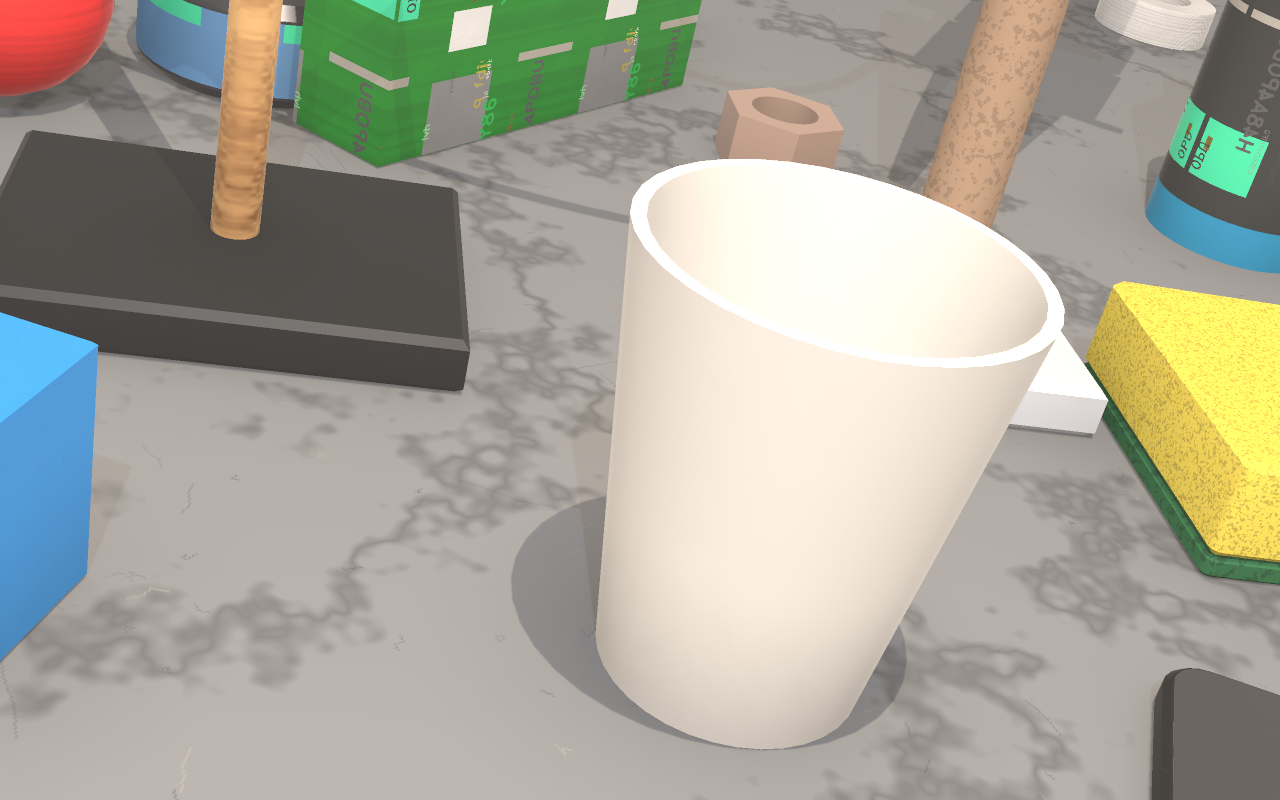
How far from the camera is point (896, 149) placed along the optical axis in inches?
25.02

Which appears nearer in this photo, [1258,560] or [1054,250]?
[1258,560]

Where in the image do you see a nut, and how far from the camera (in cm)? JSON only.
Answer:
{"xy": [778, 128], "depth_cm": 56.8}

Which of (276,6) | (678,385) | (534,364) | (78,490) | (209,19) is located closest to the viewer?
(678,385)

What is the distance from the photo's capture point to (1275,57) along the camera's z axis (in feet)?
1.868

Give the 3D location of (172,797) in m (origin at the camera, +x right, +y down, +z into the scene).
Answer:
(-0.079, 0.068, 0.282)

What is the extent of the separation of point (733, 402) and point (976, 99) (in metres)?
0.188

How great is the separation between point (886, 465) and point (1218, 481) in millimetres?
165

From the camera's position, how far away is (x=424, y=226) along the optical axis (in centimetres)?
45.7

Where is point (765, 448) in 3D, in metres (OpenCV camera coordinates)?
(0.021, 0.008, 0.279)

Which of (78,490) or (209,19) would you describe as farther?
(209,19)

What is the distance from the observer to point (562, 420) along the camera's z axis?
413mm

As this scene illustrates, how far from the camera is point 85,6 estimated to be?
48.8cm

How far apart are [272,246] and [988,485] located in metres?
0.195

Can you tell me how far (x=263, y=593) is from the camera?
1.091 ft

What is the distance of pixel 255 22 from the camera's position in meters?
0.399

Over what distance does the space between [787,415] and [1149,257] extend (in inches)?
14.15

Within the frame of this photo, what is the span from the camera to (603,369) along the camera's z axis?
1.444ft
